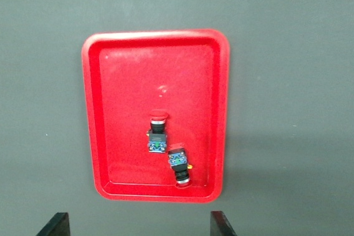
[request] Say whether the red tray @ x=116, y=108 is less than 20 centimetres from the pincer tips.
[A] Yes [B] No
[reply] B
